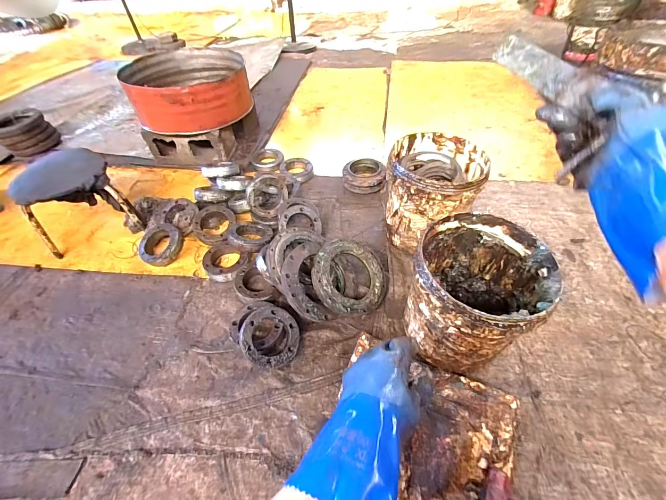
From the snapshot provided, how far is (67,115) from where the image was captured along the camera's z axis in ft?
5.18

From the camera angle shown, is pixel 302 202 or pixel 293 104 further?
pixel 293 104

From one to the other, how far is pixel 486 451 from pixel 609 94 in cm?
71.5

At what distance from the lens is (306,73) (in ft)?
6.64

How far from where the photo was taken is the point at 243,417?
0.78m

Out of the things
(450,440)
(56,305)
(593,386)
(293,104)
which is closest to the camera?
(450,440)

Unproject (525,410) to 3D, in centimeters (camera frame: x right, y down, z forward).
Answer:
(46.5, 38.9, 74.0)

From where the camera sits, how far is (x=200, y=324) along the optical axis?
961mm

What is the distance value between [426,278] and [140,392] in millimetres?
820

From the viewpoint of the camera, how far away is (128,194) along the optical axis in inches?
50.39

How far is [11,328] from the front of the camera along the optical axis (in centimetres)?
101.0

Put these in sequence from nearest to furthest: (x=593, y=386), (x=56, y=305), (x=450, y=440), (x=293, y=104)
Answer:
(x=450, y=440), (x=593, y=386), (x=56, y=305), (x=293, y=104)

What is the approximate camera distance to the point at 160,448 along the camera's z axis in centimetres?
75.2

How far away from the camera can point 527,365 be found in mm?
815

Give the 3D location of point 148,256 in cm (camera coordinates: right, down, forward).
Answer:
(-64.7, 2.1, 107.2)

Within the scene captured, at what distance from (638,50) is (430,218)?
113.7 centimetres

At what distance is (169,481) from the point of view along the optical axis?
27.74 inches

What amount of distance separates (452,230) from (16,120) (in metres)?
1.86

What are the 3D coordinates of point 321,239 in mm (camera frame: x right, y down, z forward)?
(-38, -35, 1020)

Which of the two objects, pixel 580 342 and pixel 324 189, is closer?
pixel 580 342

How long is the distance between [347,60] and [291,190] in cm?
147.0

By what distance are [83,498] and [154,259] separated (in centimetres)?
65.3

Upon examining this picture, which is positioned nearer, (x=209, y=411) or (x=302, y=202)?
(x=209, y=411)
